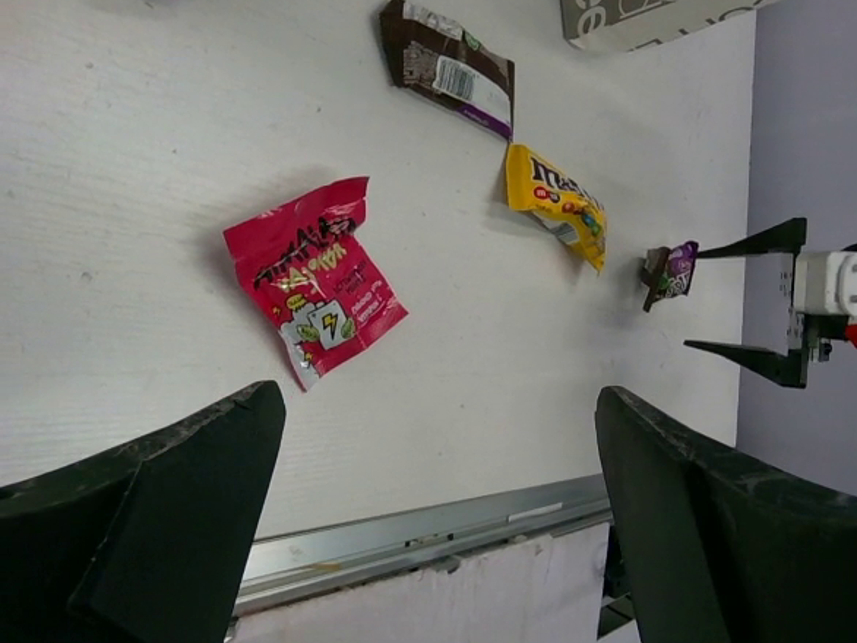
How big is the sideways gap from the hand to the dark purple packet at [436, 59], and which way?
1.0 cm left
What side-to-side motion aligns the claw with the yellow packet at [541, 190]?
[A] 6.7 cm right
[B] 6.7 cm left
A
Which side would I find the pink-red packet at [307, 271] on relative to my fingers, left or right?
[A] right
[B] left
B
Measured only along the gripper's pointing direction, how far away from the fingertips is the yellow packet at [541, 190]?
[A] 39.0 cm
[B] 56.0 cm
[C] 27.2 cm
[D] 18.9 cm
C
how far ahead along the gripper direction is the dark purple packet at [436, 59]
[A] 60.2 cm
[B] 28.8 cm
[C] 125.8 cm
B
